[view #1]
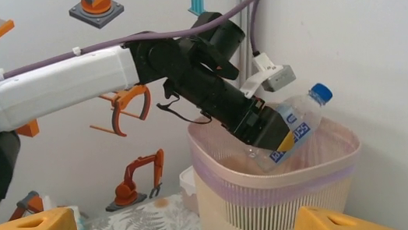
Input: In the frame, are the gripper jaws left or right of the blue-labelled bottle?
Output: Left.
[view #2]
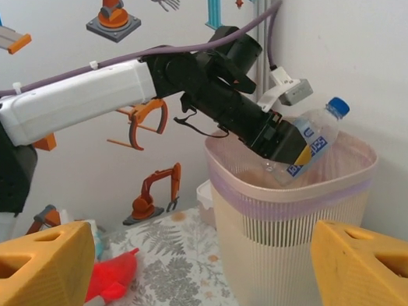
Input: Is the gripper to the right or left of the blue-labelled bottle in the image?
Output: Left.
